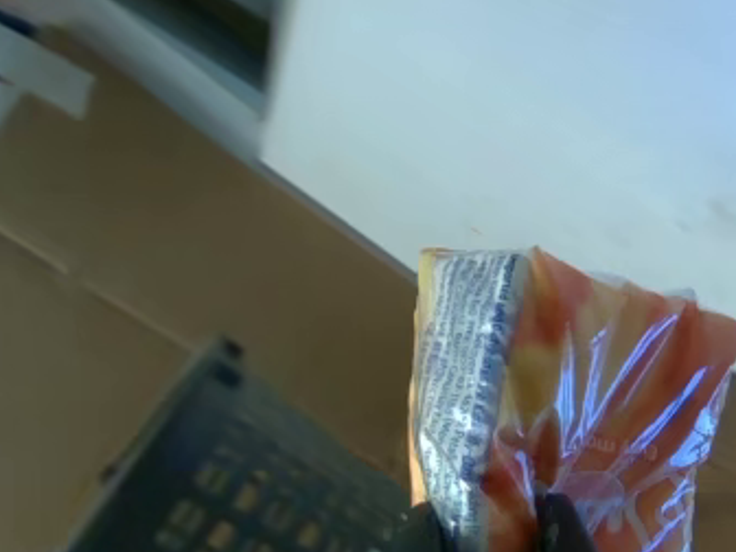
The point at (686, 320) appears at a camera distance of 9.9 cm.
The nearer to the camera, of the point at (358, 353) and the point at (649, 347), is the point at (649, 347).
Checking the point at (338, 125) against the point at (583, 399), the one with less depth is the point at (583, 399).
The point at (404, 388) sits 90.0 cm from the camera.
